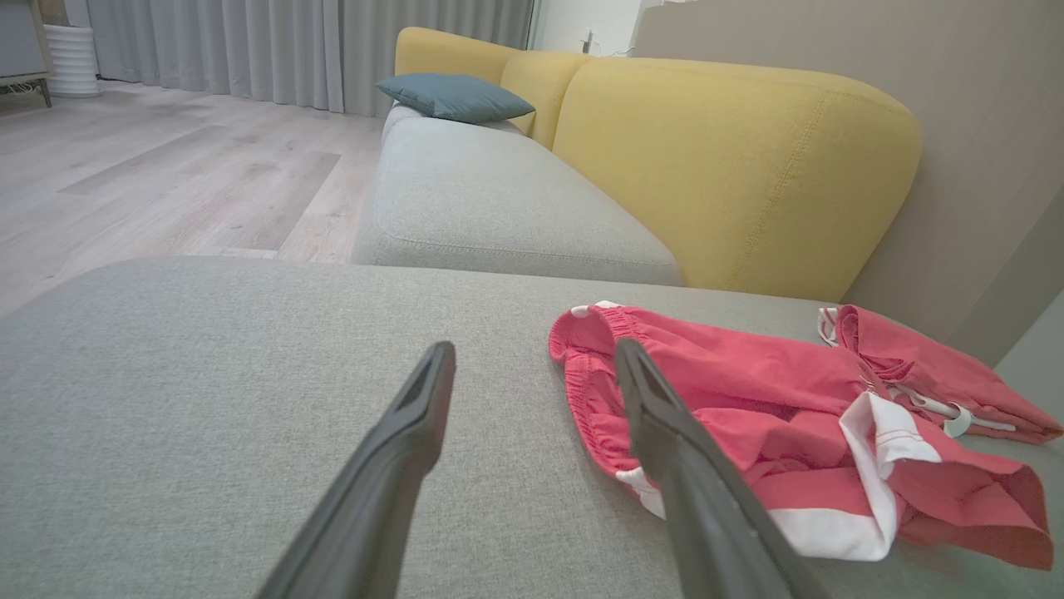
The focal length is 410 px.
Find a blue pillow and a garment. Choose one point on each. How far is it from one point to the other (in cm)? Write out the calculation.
Blue pillow: at (463, 98), depth ≈ 154.8 cm
Garment: at (862, 479), depth ≈ 22.0 cm
Difference in the image plane ≈ 103.2 cm
Depth difference = 154.8 - 22.0 = 132.8 cm
Distance = sqrt(difference in the image plane^2 + depth difference^2) = sqrt(103.2^2 + 132.8^2) = 168.2 cm
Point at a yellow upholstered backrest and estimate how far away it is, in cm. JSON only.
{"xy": [755, 159], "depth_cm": 65.3}
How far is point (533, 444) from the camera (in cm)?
24.7
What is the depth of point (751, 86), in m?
0.702
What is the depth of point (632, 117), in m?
1.023
